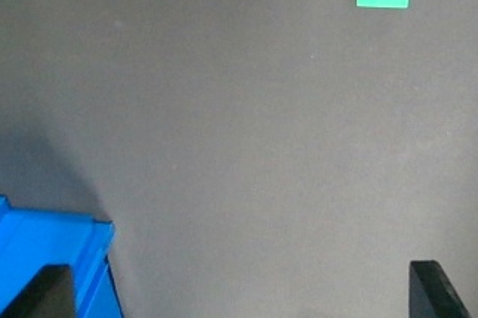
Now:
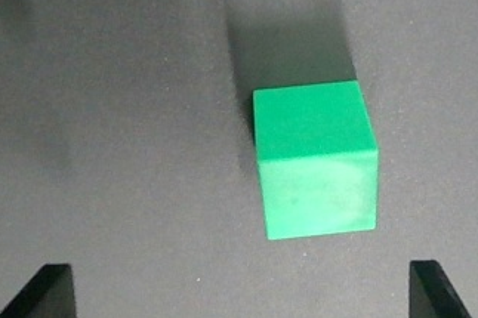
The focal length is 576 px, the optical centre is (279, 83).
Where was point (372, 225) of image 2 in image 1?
[406, 5]
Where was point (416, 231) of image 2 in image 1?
[432, 43]
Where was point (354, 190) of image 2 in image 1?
out of view
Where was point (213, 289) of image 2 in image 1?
[319, 65]
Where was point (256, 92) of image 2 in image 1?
out of view
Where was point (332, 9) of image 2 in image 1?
out of view
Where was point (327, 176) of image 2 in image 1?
out of view
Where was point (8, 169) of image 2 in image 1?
out of view
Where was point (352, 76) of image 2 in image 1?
out of view
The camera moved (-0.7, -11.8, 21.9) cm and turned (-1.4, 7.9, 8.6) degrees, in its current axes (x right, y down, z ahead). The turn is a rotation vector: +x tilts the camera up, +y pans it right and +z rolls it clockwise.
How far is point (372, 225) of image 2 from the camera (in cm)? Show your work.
Same point in image 1: (406, 5)
Lens distortion: small
With the camera's turn undone = (406, 5) rotated by (1.4, -7.9, -8.6) degrees = (311, -20)
Disparity in y = -20 − 225 = -245 px
Pixels from centre = -20 − 83 = -103 px
Depth = (focal length × move down − pixels from centre × move ahead) ÷ disparity = (576 × (-11.8) − (-103) × 21.9) ÷ (-245) = (-6796.8 − (-2255.7)) ÷ (-245) = -4541.1 ÷ (-245) = 18.5 cm
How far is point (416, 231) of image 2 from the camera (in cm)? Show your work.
Same point in image 1: (432, 43)
Lens distortion: small
With the camera's turn undone = (432, 43) rotated by (1.4, -7.9, -8.6) degrees = (342, 14)
Disparity in y = 14 − 231 = -217 px
Pixels from centre = 14 − 83 = -69 px
Depth = (focal length × move down − pixels from centre × move ahead) ÷ disparity = (576 × (-11.8) − (-69) × 21.9) ÷ (-217) = (-6796.8 − (-1511.1)) ÷ (-217) = -5285.7 ÷ (-217) = 24.4 cm
